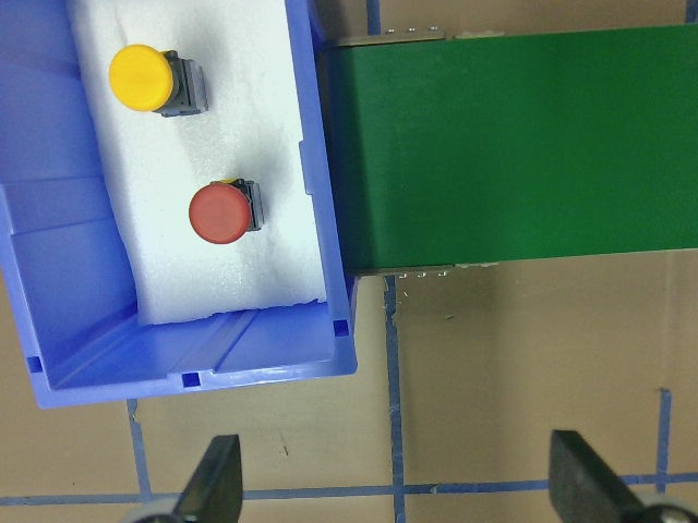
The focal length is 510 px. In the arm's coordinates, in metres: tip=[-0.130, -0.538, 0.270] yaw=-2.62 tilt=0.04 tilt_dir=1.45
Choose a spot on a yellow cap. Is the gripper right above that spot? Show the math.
Yellow cap: at (142, 81)
Spot straight below the gripper: (377, 283)
Offset right in the picture ≈ -0.138 m
Offset up in the picture ≈ 0.146 m
Picture right, in the arm's axes = (cos(yaw), sin(yaw)) = (cos(-2.62), sin(-2.62)) = (-0.867, -0.498)
Picture up, in the arm's axes = (-sin(yaw), cos(yaw)) = (0.498, -0.867)
Move = offset right × picture right + offset up × picture up = -0.138 × (-0.867, -0.498) + 0.146 × (0.498, -0.867) = (0.192, -0.058) m
Goal = tip + move = (-0.130, -0.538) + (0.192, -0.058) = (0.062, -0.596) m
Length of the move = √(0.192² + (-0.058)²) = 0.201 m
Lined up (within 0.02 m)? 0.201 ≥ 0.02, so no
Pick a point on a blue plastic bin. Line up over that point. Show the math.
Blue plastic bin: at (85, 345)
Spot straight below the gripper: (377, 283)
Offset right in the picture ≈ -0.202 m
Offset up in the picture ≈ -0.022 m
Picture right, in the arm's axes = (cos(yaw), sin(yaw)) = (cos(-2.62), sin(-2.62)) = (-0.867, -0.498)
Picture up, in the arm's axes = (-sin(yaw), cos(yaw)) = (0.498, -0.867)
Move = offset right × picture right + offset up × picture up = -0.202 × (-0.867, -0.498) + (-0.022) × (0.498, -0.867) = (0.164, 0.120) m
Goal = tip + move = (-0.130, -0.538) + (0.164, 0.120) = (0.034, -0.418) m
Length of the move = √(0.164² + 0.120²) = 0.203 m
Lined up to begin with (within 0.02 m)? 0.203 ≥ 0.02, so no
